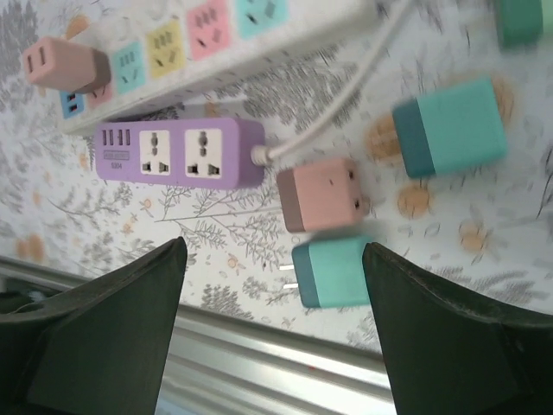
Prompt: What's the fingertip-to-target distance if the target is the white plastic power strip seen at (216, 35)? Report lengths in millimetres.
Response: about 154 mm

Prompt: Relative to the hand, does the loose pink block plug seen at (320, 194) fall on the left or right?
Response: right

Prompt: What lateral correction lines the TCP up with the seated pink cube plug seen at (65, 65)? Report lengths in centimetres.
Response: left: 15.5 cm

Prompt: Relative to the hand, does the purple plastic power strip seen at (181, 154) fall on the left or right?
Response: left

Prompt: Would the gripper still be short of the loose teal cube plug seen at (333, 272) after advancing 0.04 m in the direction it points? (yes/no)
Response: no

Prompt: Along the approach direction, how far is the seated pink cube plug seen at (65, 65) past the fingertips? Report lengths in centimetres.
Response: about 15.6 cm

